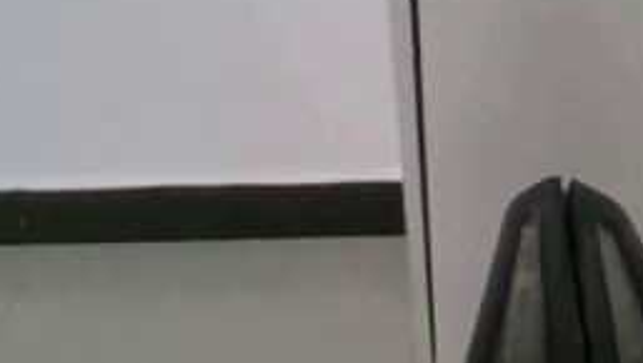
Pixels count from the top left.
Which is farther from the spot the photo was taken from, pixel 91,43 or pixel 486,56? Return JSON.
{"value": "pixel 91,43"}
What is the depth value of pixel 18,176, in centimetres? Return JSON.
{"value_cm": 76.3}
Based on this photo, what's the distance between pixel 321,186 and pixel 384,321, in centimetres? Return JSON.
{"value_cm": 12.9}
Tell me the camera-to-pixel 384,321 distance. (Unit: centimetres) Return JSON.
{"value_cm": 69.7}
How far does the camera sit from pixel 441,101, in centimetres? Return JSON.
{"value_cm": 35.9}
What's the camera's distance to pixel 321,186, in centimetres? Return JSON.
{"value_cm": 72.8}
